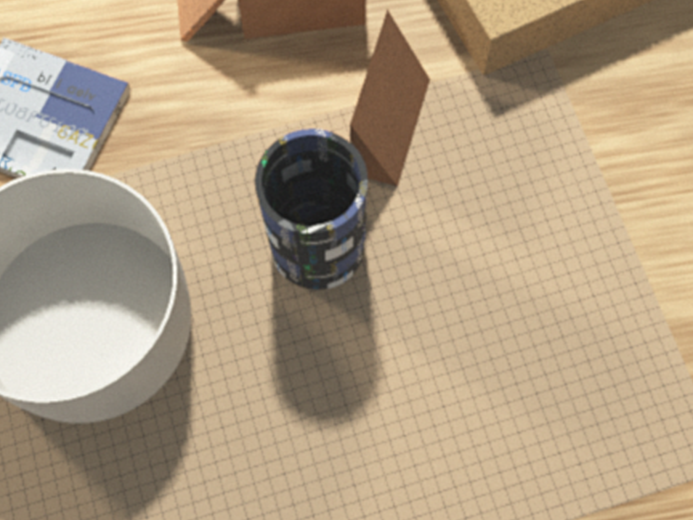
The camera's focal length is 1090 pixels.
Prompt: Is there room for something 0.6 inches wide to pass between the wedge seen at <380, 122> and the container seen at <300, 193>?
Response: yep

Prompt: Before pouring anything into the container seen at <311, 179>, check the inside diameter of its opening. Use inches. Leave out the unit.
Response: 2.3

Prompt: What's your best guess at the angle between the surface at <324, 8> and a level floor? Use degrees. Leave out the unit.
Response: 90

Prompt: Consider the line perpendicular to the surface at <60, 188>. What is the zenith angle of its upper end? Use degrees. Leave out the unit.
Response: 89

